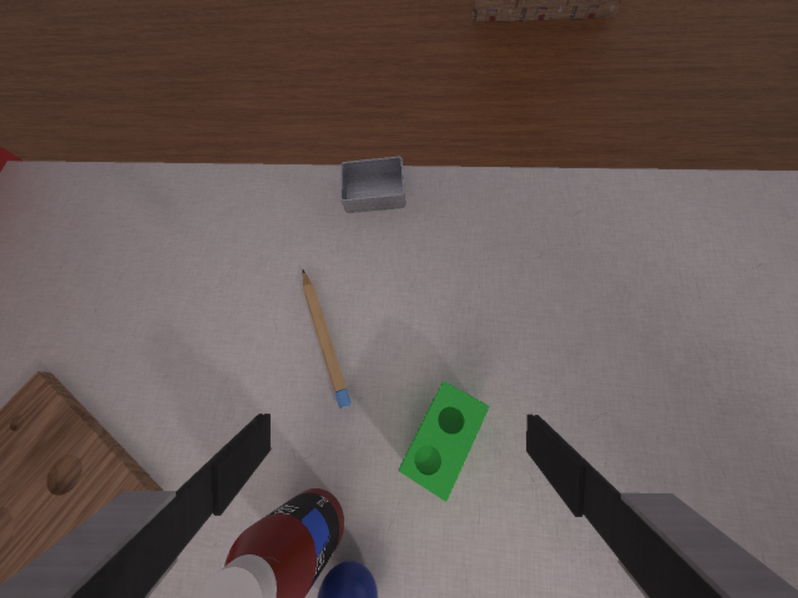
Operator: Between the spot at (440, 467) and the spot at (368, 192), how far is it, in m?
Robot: Roughly 0.266 m.
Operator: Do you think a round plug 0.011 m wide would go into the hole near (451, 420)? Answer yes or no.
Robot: Yes.
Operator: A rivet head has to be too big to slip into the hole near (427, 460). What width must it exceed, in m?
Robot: Roughly 0.017 m.
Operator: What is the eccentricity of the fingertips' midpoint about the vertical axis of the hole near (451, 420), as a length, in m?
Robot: Roughly 0.029 m.
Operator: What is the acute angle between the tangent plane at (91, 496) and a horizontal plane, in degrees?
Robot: Roughly 0°.
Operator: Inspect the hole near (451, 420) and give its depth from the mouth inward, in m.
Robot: Roughly 0.012 m.
